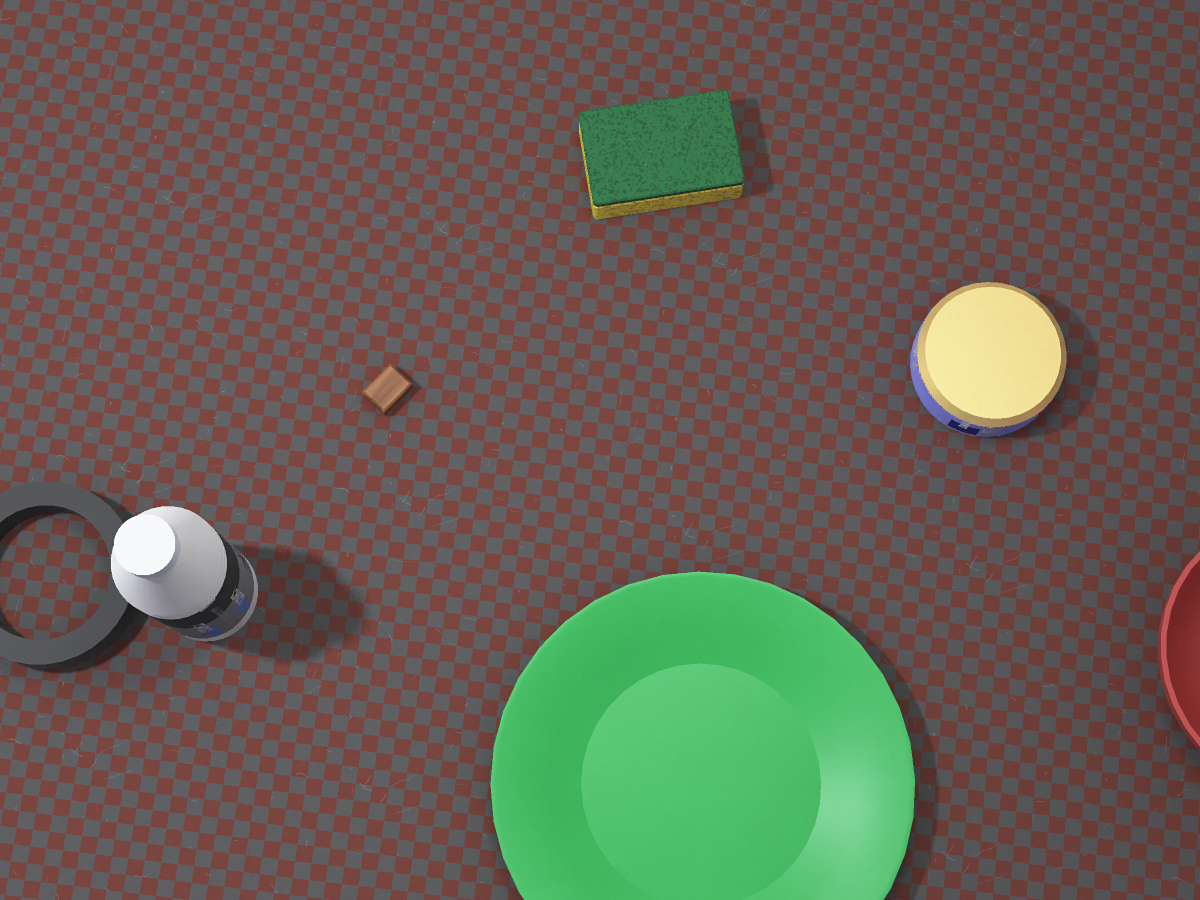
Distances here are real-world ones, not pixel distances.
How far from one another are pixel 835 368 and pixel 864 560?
0.114 m

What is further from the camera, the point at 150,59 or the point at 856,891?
the point at 150,59

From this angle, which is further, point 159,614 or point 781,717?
point 781,717

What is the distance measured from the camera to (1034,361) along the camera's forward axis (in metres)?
1.178

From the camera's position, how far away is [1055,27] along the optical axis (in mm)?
1256

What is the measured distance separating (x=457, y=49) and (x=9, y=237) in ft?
0.944

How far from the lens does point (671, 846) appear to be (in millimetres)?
1153

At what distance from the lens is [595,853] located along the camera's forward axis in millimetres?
1151

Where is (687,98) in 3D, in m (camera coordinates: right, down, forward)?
(0.051, -0.205, 1.213)

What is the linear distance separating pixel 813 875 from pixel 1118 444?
305 millimetres

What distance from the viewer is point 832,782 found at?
3.801 ft

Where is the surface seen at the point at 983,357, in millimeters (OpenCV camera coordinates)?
(217, -52, 1178)

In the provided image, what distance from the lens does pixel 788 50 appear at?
1252mm

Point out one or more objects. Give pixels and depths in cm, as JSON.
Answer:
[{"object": "block", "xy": [388, 389], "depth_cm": 119.7}]

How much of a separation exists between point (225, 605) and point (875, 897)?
0.385m

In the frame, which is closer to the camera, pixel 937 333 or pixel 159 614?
pixel 159 614

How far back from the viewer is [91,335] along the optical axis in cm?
121.5

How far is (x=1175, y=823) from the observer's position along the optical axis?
116.1 centimetres
